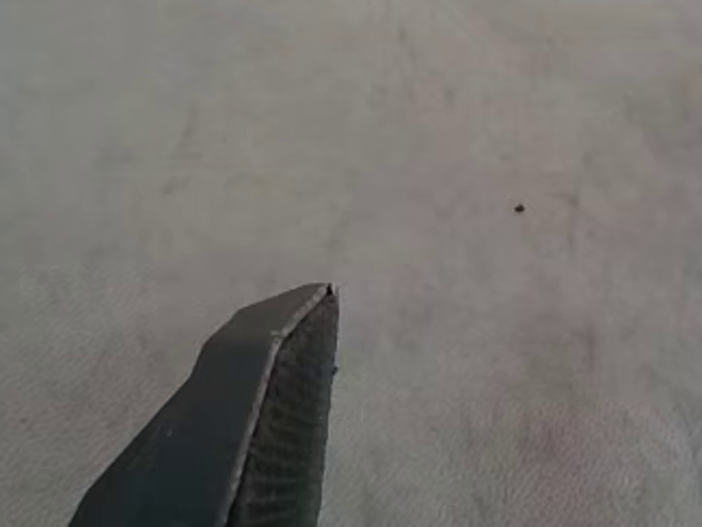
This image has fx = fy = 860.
- between the spot at (9,5) and the spot at (476,411) which is further from camera
= spot at (9,5)
- between the spot at (480,325) and the spot at (145,29) which is further from camera
= spot at (145,29)
- Taking depth into account, what's the distance between the spot at (592,441) and the spot at (1,359) (centimetres)? Roughly is fine. Number only.
= 7
- Straight-line distance, the spot at (9,5) to the spot at (476,411) (centimetres)? Roughly is fine. Number only.
= 10
- Where along the depth axis is the spot at (1,359), counting from the camera (centimetres)? Roughly is fine. Number only.
= 11
- At what distance from the camera does the spot at (599,333) appear (centimetres)? Roughly is fine. Number only.
= 12
- In this picture, how far from the camera is the spot at (592,441) (centimetres)? Roughly is fine. Number only.
= 11
- How far is the spot at (145,29) from the spot at (480,325) (centimetres)? Roughly is fine. Number only.
= 7
